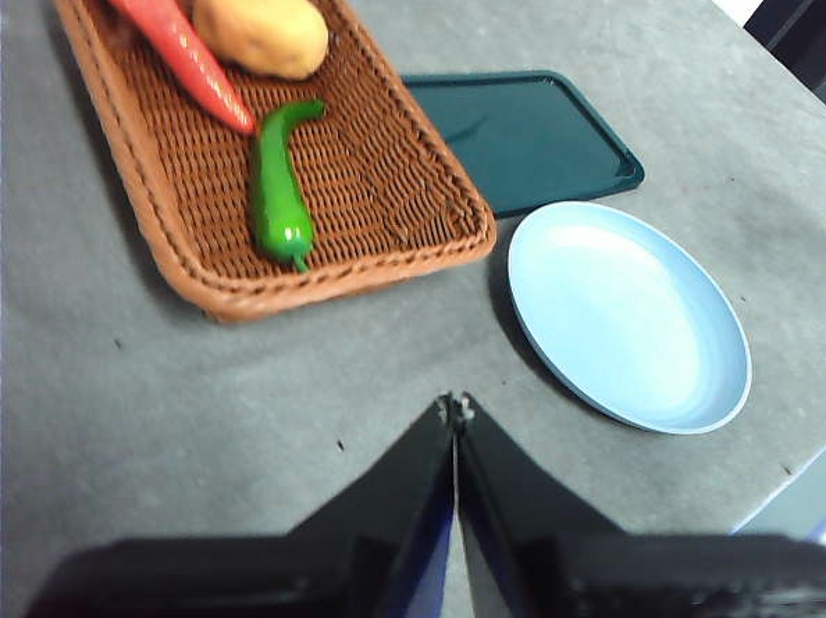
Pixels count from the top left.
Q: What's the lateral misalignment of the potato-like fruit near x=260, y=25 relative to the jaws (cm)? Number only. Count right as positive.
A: -13.0
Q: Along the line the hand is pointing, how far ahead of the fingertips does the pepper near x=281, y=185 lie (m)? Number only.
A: 0.255
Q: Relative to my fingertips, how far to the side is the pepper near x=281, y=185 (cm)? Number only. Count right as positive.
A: -10.2
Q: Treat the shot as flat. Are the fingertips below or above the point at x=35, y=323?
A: below
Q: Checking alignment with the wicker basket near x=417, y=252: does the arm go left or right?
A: left
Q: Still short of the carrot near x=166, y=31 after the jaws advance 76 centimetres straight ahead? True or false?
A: false
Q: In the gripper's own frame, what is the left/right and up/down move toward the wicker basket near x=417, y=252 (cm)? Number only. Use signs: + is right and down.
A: (-2.1, 3.3)
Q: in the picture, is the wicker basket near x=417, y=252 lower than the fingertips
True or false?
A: false
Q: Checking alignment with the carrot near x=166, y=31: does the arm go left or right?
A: left
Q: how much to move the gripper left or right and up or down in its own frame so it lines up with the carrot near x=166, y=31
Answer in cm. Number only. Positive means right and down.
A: (-17.8, -8.3)
